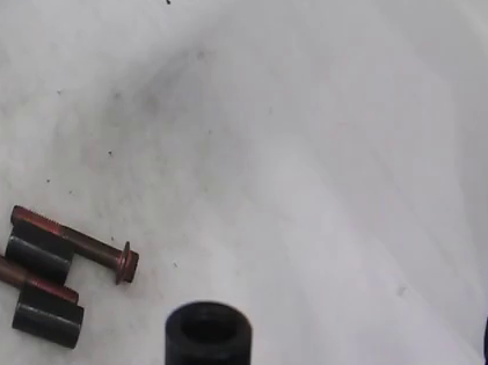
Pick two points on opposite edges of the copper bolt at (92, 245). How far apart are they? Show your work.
Actual size ≈ 5.0 cm
Opposite edges: (37, 213), (135, 270)
Size in pixels = √((135 - 37)² + (270 - 213)²) = 113 px
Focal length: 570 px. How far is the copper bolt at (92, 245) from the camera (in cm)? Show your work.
Depth = focal length × actual size / size in pixels = 570 × 5.0 / 113 = 25.2 cm
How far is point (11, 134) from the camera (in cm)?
28.1
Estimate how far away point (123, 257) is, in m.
0.259
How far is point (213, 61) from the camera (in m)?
0.350
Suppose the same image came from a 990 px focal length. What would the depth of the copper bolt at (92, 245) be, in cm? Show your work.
Depth = focal length × actual size / size in pixels = 990 × 5.0 / 113 = 43.8 cm
